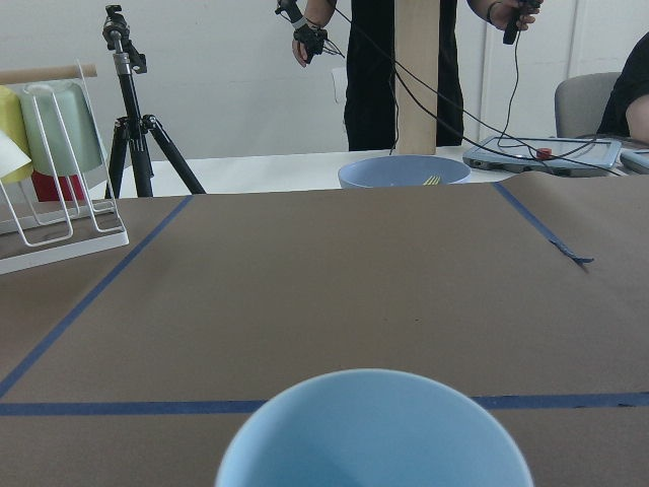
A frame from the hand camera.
Prompt: Depth estimate for point <619, 99>, please.
Response: Around 1217 millimetres.

Prompt: Work out how far point <358, 199> is from point <257, 198>.
Response: Around 132 millimetres.

Prompt: For my depth test, please say which of point <433, 291> and point <592, 340> is the farther object.
Response: Point <433, 291>.

Prompt: please estimate depth for point <358, 199>
Response: Around 581 millimetres.

Prompt: What's the distance between point <592, 340> and point <619, 99>?
Response: Around 1178 millimetres.

Prompt: Figure out whether point <646, 458> or point <257, 198> is nearer the camera.
Response: Point <646, 458>.

Prompt: Compute the depth of point <158, 356> in camera coordinates.
Response: Around 310 millimetres.

